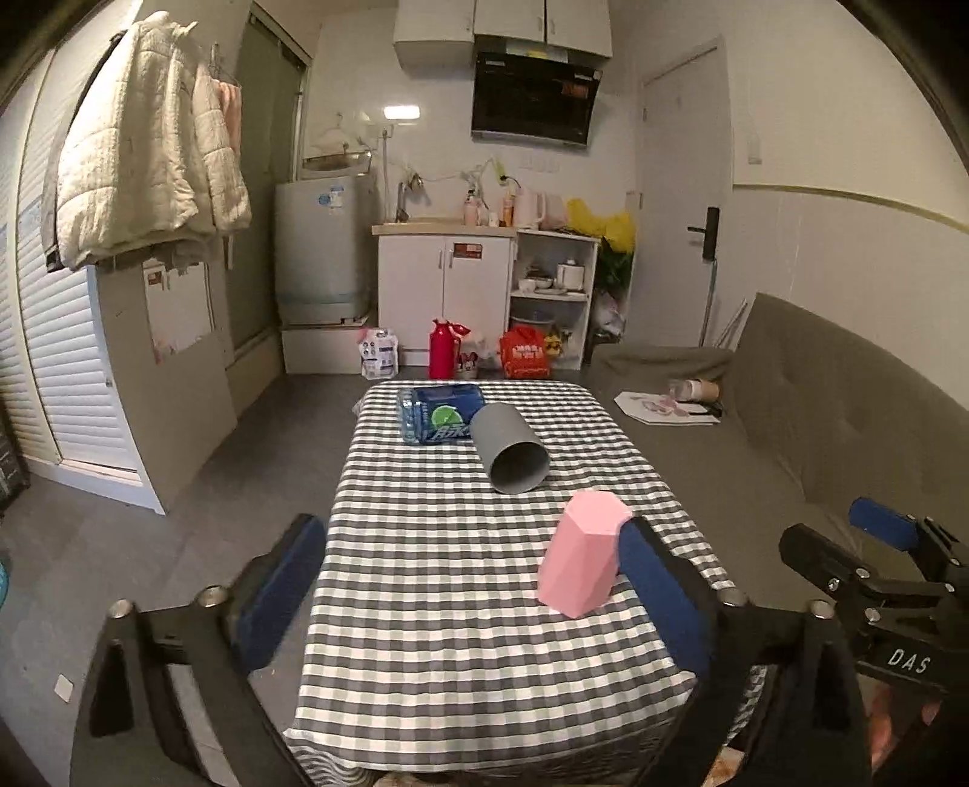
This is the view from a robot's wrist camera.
| the grey cup at pixel (516, 468) measured width (millimetres) | 63 |
| approx. length of the grey cup at pixel (516, 468) (millimetres) | 114 |
| sensor-to-grey cup at pixel (516, 468) distance (millimetres) | 442 |
